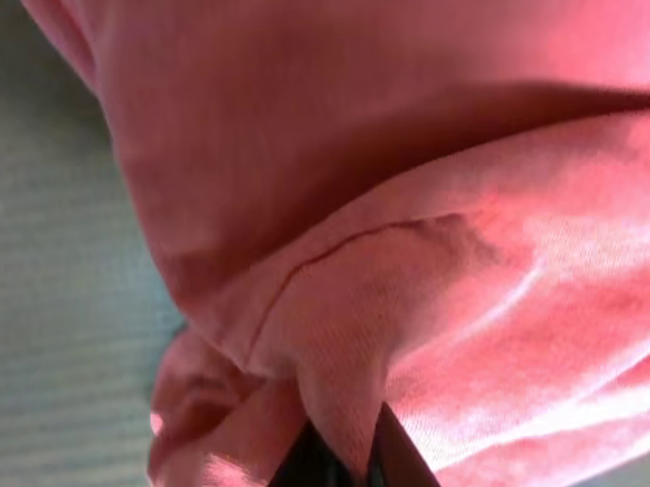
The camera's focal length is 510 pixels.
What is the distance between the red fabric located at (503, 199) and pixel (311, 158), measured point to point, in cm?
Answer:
roughly 4.2 cm
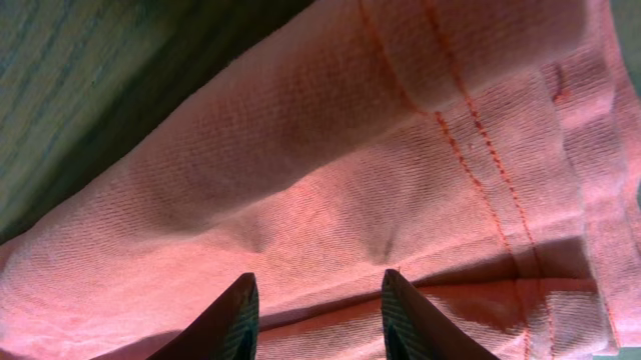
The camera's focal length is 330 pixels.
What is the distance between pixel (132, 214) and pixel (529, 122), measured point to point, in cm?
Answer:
roughly 9.5 cm
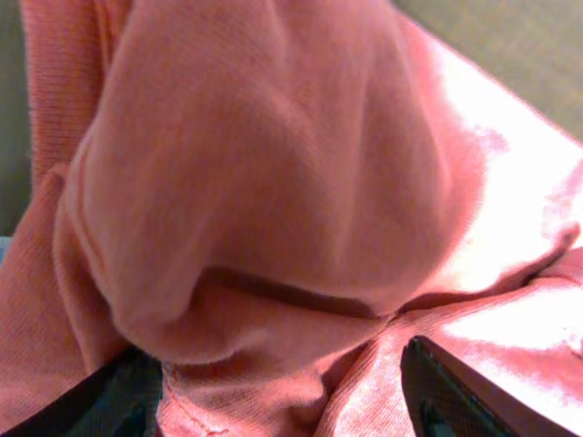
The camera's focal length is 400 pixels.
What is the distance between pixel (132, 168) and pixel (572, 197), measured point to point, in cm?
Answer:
roughly 14.7 cm
